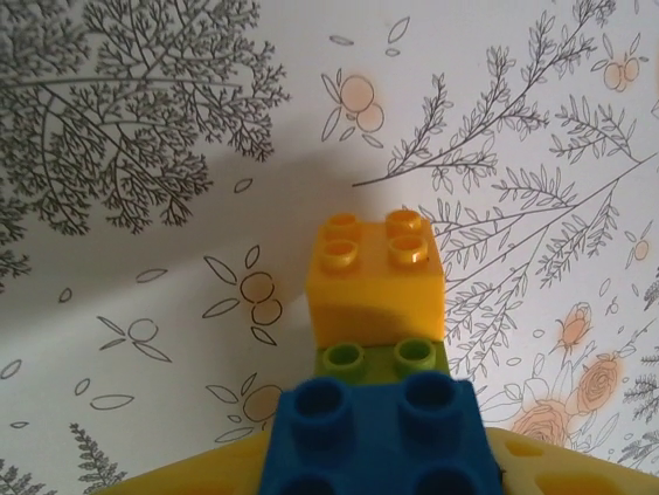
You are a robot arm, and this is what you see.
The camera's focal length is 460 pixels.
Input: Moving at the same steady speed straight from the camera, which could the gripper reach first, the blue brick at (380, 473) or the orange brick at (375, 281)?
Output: the blue brick
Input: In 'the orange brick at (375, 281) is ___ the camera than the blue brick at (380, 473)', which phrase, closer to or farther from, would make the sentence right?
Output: farther from
